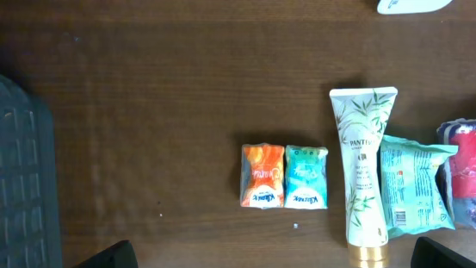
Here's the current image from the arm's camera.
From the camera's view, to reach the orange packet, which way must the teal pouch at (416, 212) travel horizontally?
left
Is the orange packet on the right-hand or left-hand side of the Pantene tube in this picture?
left
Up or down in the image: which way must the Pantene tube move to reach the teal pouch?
down
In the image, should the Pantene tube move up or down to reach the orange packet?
down
